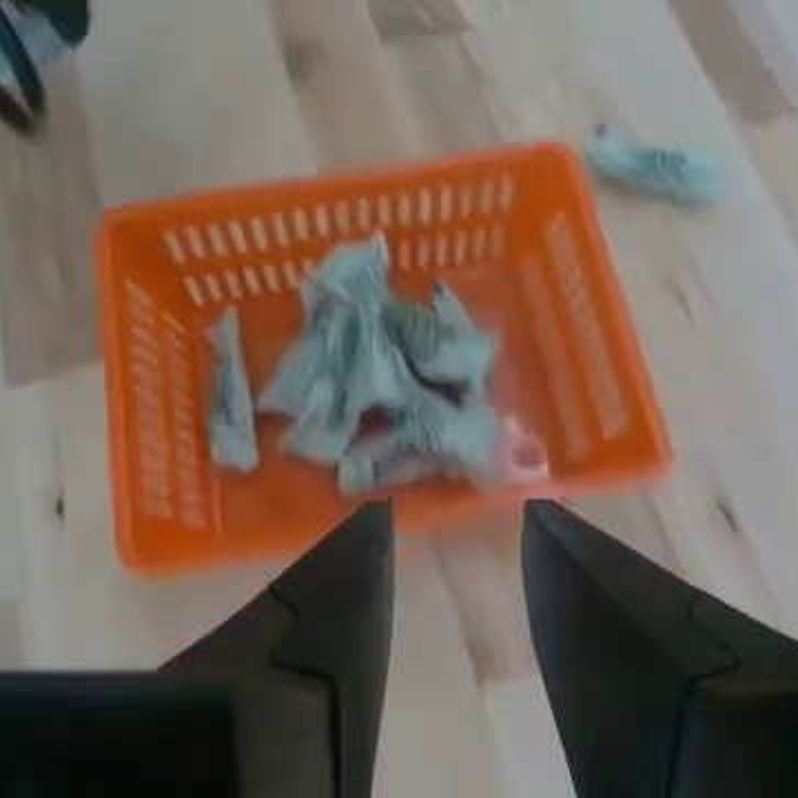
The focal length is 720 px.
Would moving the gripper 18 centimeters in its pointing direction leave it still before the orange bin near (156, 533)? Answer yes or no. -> No
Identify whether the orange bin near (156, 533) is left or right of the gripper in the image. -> Relative to the end effector, the orange bin near (156, 533) falls on the left.
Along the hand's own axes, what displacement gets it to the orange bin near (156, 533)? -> The fingertips will meet the orange bin near (156, 533) after a gripper-frame move of 7.6 centimeters left, 5.0 centimeters down and 8.1 centimeters forward.
